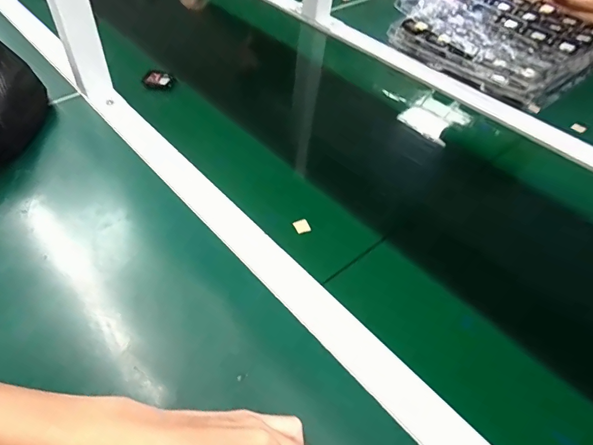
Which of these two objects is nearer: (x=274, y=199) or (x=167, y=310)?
(x=274, y=199)

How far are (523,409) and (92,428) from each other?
0.444 m

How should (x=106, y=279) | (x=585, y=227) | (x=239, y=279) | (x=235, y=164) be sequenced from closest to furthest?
(x=585, y=227) < (x=235, y=164) < (x=106, y=279) < (x=239, y=279)

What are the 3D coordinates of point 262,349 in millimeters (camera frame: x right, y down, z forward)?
(-80, 288, 879)

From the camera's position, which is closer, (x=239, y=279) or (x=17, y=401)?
(x=17, y=401)

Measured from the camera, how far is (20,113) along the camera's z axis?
0.466m

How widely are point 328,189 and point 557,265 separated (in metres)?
0.540

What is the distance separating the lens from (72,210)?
720 millimetres

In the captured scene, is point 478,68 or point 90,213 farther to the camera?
point 90,213

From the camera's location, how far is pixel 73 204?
2.353ft

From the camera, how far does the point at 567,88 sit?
694 mm

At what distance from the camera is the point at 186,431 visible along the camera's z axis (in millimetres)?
239

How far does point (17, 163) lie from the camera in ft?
1.523

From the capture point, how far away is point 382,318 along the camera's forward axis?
2.056ft

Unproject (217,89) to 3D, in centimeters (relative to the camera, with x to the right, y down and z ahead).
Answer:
(-30.1, -49.2, 151.5)

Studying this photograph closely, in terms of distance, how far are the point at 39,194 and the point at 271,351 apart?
0.556m

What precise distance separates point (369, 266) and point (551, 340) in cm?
25.7

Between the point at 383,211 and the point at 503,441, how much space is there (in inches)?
21.80

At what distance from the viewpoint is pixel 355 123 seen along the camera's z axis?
0.946 meters

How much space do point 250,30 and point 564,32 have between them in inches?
42.36

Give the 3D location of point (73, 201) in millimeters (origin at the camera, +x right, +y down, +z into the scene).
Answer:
(-416, -38, 714)

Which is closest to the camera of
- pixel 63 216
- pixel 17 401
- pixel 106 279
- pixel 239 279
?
pixel 17 401

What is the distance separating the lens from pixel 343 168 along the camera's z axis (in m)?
0.970
